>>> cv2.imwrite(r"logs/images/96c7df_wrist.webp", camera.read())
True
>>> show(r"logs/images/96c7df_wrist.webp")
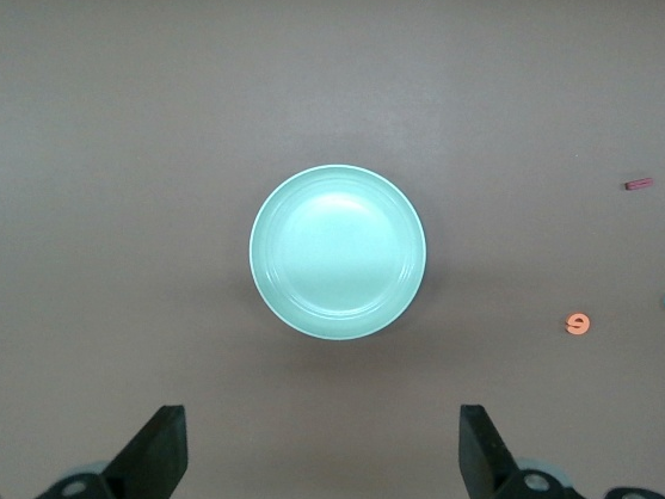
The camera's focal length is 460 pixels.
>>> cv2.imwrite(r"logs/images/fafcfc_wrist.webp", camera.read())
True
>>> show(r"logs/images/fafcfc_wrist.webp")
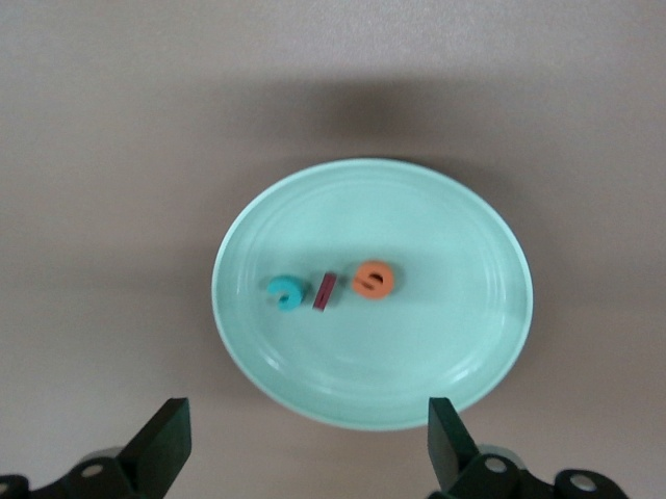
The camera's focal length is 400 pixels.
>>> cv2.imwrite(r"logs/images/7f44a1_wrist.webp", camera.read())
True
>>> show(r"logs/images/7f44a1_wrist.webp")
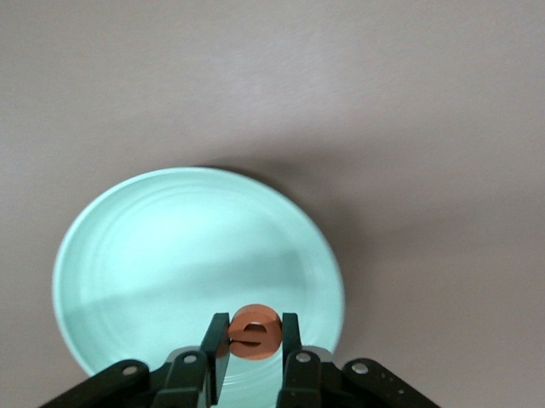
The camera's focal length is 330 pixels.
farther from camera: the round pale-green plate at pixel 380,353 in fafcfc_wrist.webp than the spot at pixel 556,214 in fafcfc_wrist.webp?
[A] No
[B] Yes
B
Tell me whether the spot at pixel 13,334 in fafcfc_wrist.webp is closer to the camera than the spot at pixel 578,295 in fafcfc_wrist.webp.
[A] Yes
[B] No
B
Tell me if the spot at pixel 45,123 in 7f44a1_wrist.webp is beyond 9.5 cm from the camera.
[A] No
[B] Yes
B
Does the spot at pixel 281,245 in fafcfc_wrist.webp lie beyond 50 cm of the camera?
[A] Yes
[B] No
B
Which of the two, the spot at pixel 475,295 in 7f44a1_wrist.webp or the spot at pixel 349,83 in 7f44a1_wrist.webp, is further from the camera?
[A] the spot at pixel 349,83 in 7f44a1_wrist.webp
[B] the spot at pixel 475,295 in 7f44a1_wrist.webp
B
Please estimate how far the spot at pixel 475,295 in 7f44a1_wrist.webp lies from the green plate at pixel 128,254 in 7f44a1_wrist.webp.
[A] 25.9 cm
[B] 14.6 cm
A
